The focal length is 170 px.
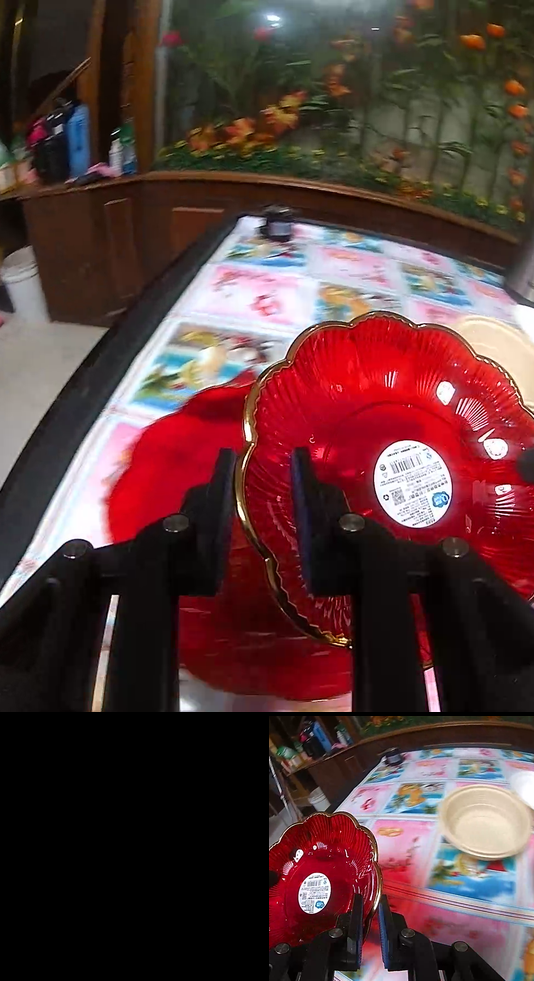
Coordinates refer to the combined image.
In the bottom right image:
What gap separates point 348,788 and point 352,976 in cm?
53.4

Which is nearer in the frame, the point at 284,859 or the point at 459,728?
the point at 284,859

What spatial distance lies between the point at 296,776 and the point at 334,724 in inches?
34.08

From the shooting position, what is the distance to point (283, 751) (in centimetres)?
138.0

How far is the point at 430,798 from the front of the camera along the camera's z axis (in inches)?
14.29

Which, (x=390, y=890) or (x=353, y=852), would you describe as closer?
(x=353, y=852)

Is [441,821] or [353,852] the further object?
[441,821]

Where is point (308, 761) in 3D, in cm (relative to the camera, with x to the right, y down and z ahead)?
(-95.8, -96.8, 150.6)

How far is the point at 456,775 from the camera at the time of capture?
40.2cm

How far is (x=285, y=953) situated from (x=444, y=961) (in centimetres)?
7.2

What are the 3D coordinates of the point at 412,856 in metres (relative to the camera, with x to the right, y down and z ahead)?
(0.017, 0.013, 0.274)

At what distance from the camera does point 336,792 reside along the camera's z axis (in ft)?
5.36

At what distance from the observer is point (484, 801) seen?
0.27 meters

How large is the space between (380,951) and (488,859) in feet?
0.58

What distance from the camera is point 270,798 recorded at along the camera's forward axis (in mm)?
2775

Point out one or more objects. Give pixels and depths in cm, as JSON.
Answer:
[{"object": "table", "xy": [426, 912], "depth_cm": 20.7}, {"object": "beige bowl", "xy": [484, 821], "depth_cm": 27.9}]

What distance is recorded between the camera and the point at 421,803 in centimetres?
35.9

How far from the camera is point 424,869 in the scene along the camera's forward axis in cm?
25.2
